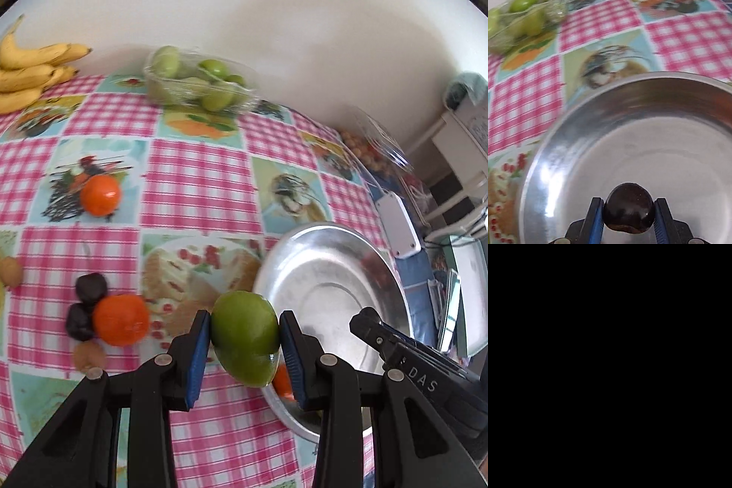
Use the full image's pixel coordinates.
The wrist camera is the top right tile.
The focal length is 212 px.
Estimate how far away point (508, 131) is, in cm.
24.1
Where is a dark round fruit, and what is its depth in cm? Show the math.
Location: (630, 208)
Edges: (625, 232), (634, 183)
Size in the image = √((634 − 625)² + (232 − 183)²) = 50 px
Actual size ≈ 2.8 cm
Depth = focal length × actual size ÷ size in the image = 212 × 2.8 ÷ 50 = 11.9 cm
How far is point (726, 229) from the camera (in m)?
0.148
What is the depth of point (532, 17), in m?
0.277
